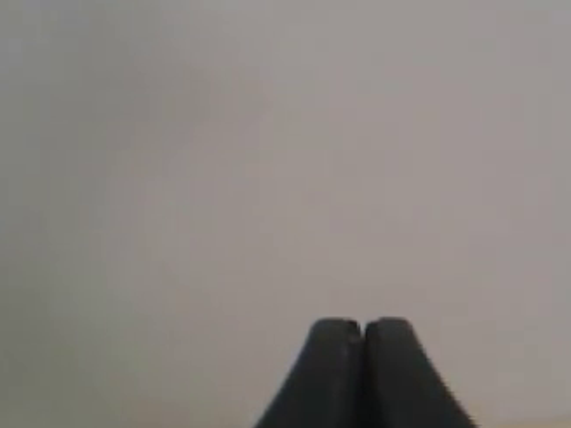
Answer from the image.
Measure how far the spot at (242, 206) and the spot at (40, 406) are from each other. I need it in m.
0.261 meters
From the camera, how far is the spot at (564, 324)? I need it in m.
0.689 meters
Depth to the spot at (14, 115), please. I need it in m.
0.633 meters
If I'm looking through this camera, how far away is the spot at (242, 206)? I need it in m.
0.662 meters
